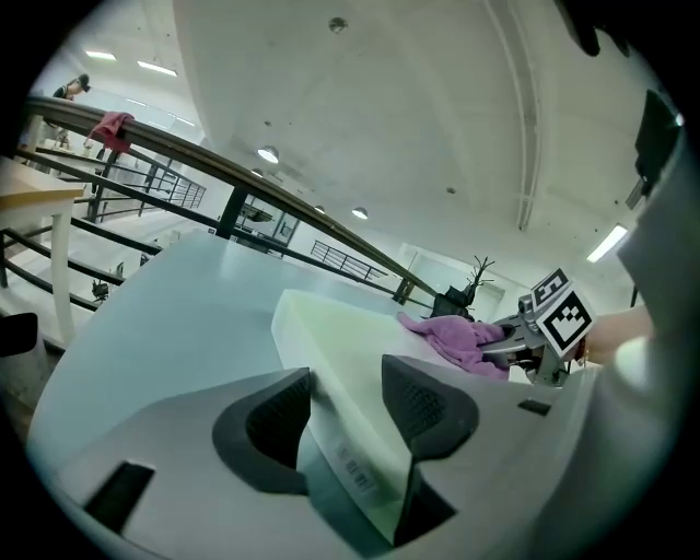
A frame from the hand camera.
Checking: how far is the spot at pixel x=342, y=294 from my camera right now? -> 0.62 m
I need to know: is the spot at pixel x=253, y=147 over 7 m from the camera? -> no
What's the depth of the spot at pixel x=468, y=182 in this frame? -> 2.63 m
Determine whether the spot at pixel x=479, y=256 is positioned farther from the camera than the spot at pixel x=232, y=361. -> yes
How far back from the lens is the spot at pixel x=386, y=183? -> 3.93 m
From the spot at pixel x=386, y=183, how far is the spot at pixel x=342, y=294? -> 4.33 m
Quick one: depth of the spot at pixel x=450, y=269? -> 4.74 m
How far is the spot at pixel x=450, y=269 away from the spot at pixel x=479, y=256? -> 1.33 m
